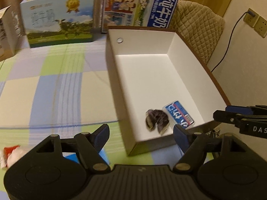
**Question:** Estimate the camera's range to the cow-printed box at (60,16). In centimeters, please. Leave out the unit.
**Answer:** 37

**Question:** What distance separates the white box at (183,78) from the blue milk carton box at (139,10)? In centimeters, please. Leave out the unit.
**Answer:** 31

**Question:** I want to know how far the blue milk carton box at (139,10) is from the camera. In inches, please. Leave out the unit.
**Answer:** 19

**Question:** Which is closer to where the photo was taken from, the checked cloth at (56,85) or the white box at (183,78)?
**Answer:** checked cloth

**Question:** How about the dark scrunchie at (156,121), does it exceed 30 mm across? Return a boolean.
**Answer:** true

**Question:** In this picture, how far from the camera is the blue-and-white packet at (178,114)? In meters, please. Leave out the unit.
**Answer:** 0.35

